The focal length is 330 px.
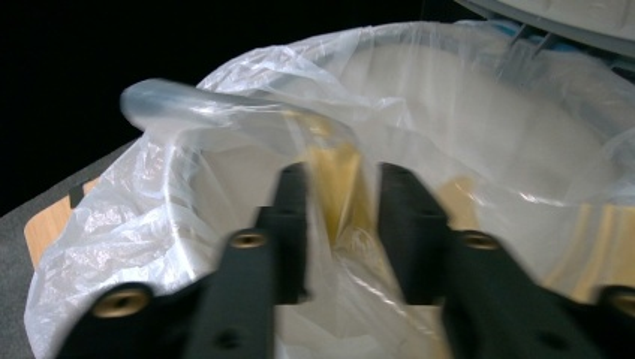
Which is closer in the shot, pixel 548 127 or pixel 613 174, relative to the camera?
pixel 613 174

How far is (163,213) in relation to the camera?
0.143 m

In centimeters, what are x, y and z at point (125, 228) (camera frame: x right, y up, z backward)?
(-8.5, -2.2, -14.3)

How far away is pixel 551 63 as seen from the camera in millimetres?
165

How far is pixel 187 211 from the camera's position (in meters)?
0.144

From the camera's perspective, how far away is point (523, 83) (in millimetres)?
179

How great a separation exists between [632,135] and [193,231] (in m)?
0.190

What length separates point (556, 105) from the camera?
16.9cm

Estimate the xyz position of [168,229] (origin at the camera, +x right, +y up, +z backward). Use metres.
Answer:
(-0.063, -0.021, -0.138)

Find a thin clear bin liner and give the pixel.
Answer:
(113, 225)

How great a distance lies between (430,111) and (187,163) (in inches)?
6.69

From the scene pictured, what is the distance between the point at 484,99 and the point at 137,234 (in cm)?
20.6

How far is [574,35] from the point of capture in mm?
152

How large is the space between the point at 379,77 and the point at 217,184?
137 mm

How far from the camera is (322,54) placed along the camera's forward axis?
0.697ft

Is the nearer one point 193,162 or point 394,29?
point 193,162

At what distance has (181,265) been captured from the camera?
0.121 m

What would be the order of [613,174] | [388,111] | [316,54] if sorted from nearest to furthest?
[613,174], [316,54], [388,111]
